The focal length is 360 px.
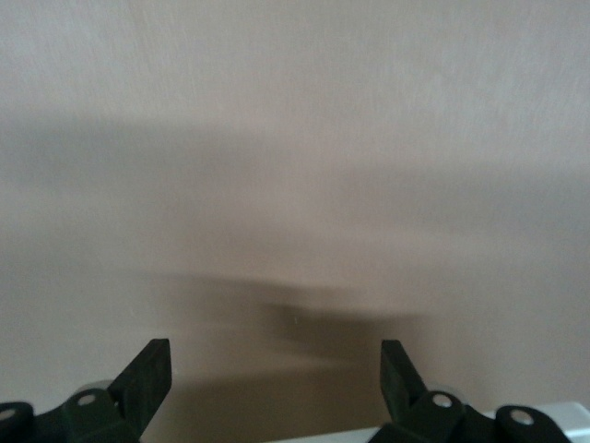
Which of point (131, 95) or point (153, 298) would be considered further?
point (153, 298)

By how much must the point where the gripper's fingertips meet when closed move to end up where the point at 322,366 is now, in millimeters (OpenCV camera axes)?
(25, 22, 49)

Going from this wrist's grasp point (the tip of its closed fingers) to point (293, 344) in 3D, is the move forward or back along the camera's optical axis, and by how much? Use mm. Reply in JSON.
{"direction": "forward", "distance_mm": 44}

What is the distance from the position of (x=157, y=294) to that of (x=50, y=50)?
0.426 feet

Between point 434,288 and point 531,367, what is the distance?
0.269 feet

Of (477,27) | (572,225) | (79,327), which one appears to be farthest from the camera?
(79,327)

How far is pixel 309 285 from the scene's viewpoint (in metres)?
0.196

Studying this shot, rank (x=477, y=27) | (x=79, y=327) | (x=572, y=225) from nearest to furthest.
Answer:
(x=477, y=27) < (x=572, y=225) < (x=79, y=327)

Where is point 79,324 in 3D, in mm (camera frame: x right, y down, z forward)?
(-128, 58, 207)

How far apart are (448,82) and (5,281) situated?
25.6 cm

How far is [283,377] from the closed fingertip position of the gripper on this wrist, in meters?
0.060

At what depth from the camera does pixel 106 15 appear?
158mm

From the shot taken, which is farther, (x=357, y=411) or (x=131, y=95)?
(x=357, y=411)

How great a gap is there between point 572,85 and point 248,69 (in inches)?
5.83

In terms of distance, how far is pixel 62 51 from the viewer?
0.534 feet

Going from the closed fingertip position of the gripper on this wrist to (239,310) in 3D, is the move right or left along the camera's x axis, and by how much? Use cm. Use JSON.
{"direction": "left", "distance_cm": 2.3}

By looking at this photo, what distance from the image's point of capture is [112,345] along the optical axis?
21.1cm

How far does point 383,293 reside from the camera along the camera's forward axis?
197 millimetres

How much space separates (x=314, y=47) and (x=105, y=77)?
0.323ft

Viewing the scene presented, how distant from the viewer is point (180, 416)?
227 millimetres

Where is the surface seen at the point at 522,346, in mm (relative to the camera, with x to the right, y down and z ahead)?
(130, 70, 205)

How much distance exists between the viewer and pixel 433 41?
0.158 m

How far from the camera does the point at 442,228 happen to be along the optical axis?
18.4 centimetres

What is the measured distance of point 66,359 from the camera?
21.5 centimetres

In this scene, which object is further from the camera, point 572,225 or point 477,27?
point 572,225

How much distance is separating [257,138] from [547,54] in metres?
0.136

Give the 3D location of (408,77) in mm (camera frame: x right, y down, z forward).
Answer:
(51, -67, 163)
